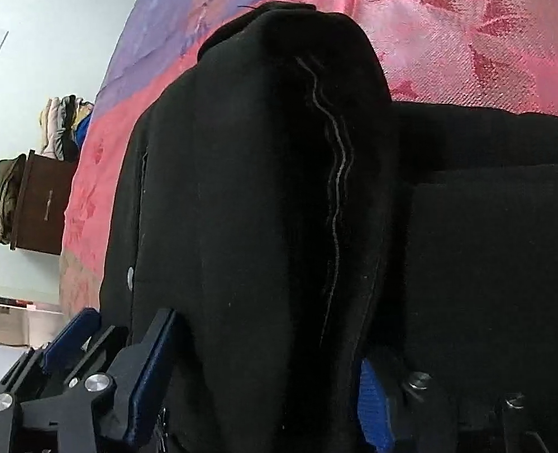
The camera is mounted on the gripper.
What's the distance to the surface at (324, 432) from the camera position? Use a full sentence. The depth of the surface at (324, 432) is 4 in.
does the camera sit more than 110 in from the surface at (1, 222) no
What's the depth of the surface at (8, 13) in this frame? Use a full sentence. From the lens, the surface at (8, 13) is about 55 in away.
More than 2 in between the camera and the surface at (276, 387)? yes
